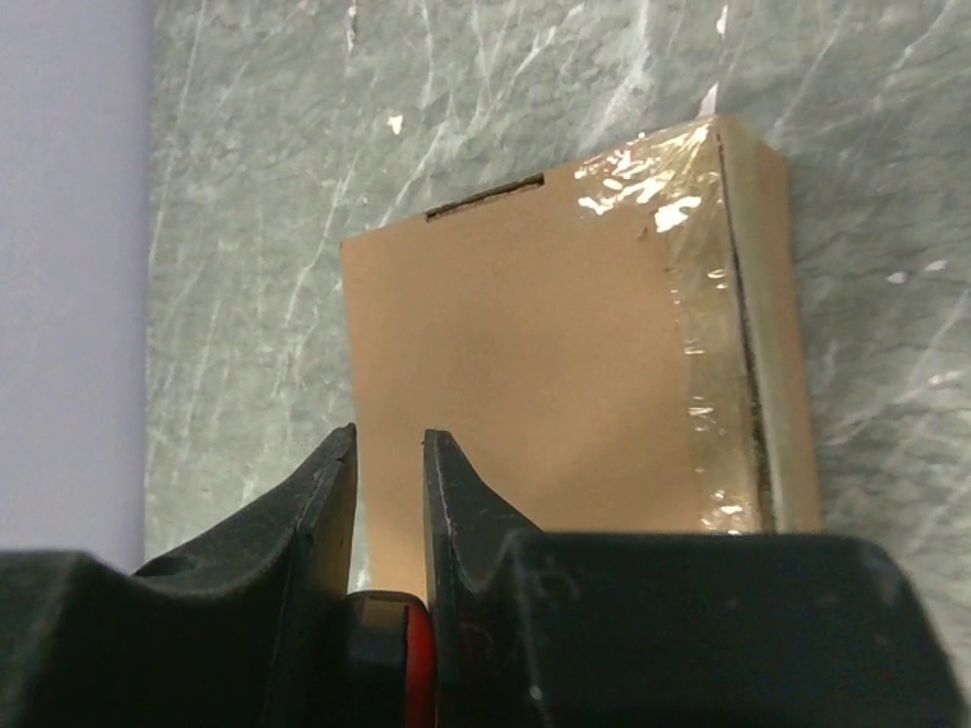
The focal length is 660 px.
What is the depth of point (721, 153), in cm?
19.5
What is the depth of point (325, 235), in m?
0.428
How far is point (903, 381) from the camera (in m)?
0.219
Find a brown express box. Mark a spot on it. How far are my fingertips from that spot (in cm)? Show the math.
Where the fingertips would meet: pixel (392, 443), depth ≈ 14.9 cm
Brown express box: pixel (574, 322), depth ≈ 23.2 cm
Ahead = object depth - fingertip depth = 23.2 - 14.9 = 8.3 cm
Right of the fingertips ≈ 6.1 cm
Down from the fingertips ≈ -3.2 cm
Straight-line distance = √(ahead² + right² + down²) = √(8.3² + 6.1² + (-3.2)²) = 10.8 cm
